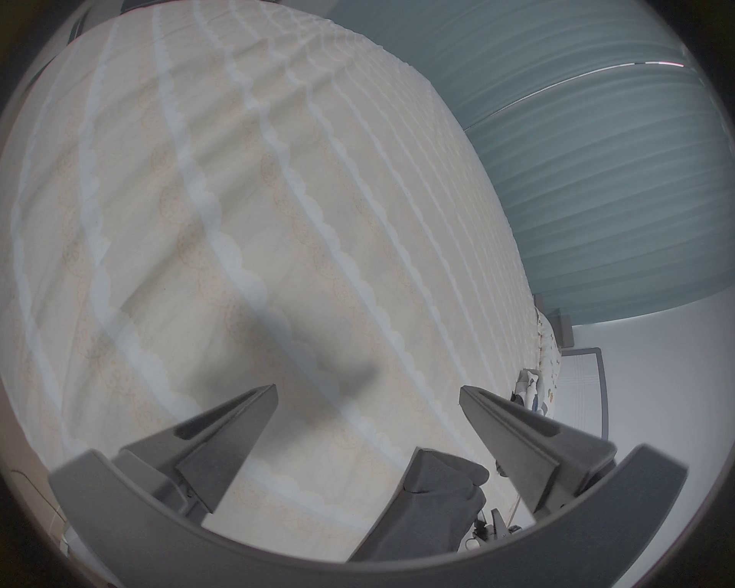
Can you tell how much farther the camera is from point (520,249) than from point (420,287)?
Roughly 966 mm farther from the camera.
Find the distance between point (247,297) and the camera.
114 mm from the camera.
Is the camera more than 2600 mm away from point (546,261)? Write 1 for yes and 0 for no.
0
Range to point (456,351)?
Roughly 266 mm.
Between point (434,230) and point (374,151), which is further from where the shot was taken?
Point (434,230), by depth.
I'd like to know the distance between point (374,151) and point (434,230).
~141 mm
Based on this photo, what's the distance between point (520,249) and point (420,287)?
Somewhere around 1463 mm.
